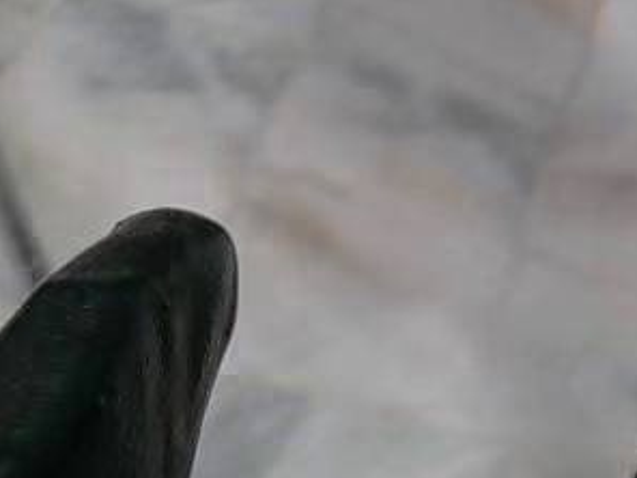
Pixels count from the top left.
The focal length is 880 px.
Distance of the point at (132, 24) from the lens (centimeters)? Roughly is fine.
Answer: 95 cm
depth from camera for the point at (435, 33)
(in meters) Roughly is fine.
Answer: 0.95 m
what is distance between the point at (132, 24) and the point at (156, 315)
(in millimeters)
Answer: 925 mm
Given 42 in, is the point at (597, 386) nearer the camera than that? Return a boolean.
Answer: true
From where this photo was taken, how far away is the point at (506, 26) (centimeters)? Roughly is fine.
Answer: 96 cm
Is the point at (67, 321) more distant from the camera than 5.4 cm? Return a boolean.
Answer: true
